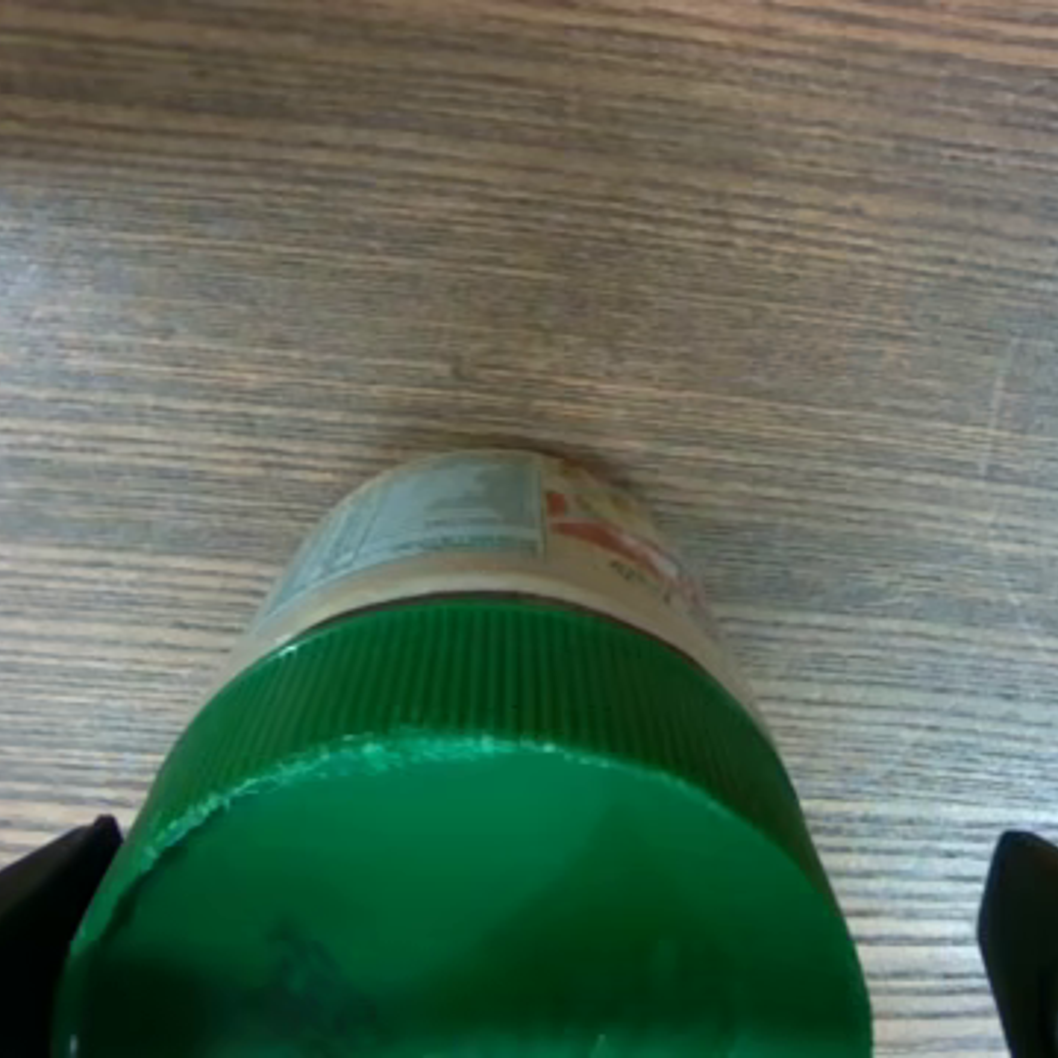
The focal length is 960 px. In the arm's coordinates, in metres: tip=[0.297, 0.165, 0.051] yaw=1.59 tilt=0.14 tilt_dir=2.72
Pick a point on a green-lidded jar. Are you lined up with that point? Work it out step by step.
Green-lidded jar: at (468, 856)
Going straight down, the gripper lands at: (552, 876)
Gap right in the image: about -0.008 m
Gap up in the image: about 0.018 m
Image right, in the arm's axes = (cos(yaw), sin(yaw)) = (cos(1.59), sin(1.59)) = (-0.019, 1.000)
Image up, in the arm's axes = (-sin(yaw), cos(yaw)) = (-1.000, -0.019)
Move = gap right * image right + gap up * image up = -0.008 * (-0.019, 1.000) + 0.018 * (-1.000, -0.019) = (-0.018, -0.008) m
Target = tip + move = (0.297, 0.165) + (-0.018, -0.008) = (0.279, 0.157) m
Length of the move = sqrt((-0.018)^2 + (-0.008)^2) = 0.01970 m
Lined up (within 0.02 m)? 0.01970 < 0.02, so yes
